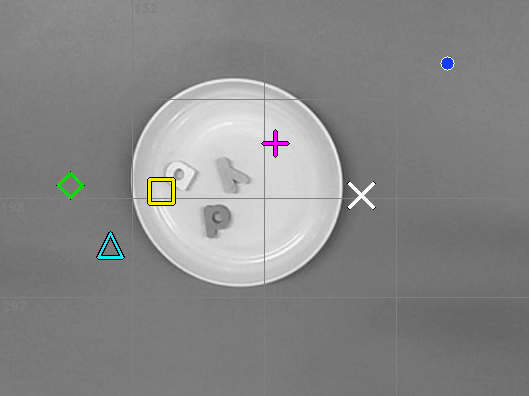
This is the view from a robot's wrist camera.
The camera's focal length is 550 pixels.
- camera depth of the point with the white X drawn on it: 543 mm.
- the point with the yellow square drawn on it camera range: 552 mm.
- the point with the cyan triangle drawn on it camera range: 579 mm.
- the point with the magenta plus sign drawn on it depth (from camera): 535 mm.
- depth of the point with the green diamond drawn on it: 571 mm.
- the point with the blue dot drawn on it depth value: 512 mm.
